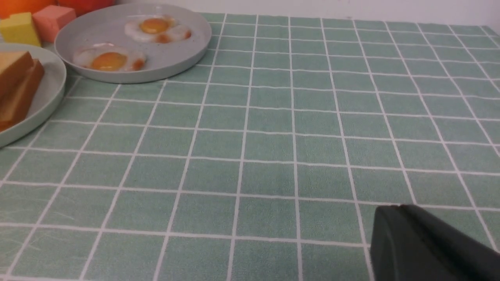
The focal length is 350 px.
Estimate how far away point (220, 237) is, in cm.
25.9
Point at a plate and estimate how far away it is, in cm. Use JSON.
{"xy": [98, 28], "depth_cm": 47.3}
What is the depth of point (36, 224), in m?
0.26
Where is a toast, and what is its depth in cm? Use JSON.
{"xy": [16, 100], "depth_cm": 33.6}
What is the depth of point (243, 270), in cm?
24.1
